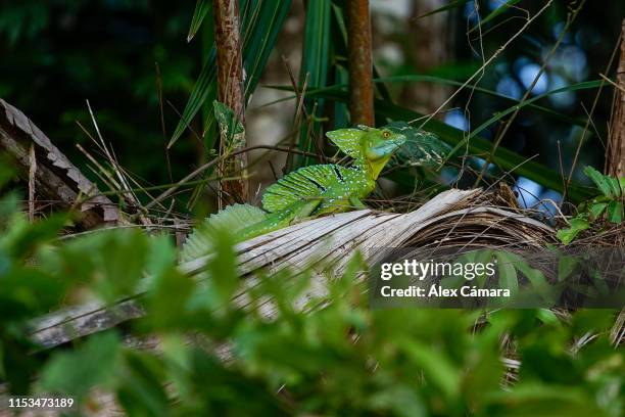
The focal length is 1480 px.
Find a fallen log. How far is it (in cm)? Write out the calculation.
Position in the image: (322, 247)
Edge pixels: (36, 321), (546, 227)
Span in pixels = √((546 - 36)² + (321 - 227)²) = 519 px
Actual span ≈ 60.0 cm
Distance = focal length · actual span / span in pixels = 1480 · 60.0 / 519 = 171.1 cm
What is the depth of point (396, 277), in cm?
160.9
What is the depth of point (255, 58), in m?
2.13
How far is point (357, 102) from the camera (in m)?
2.16
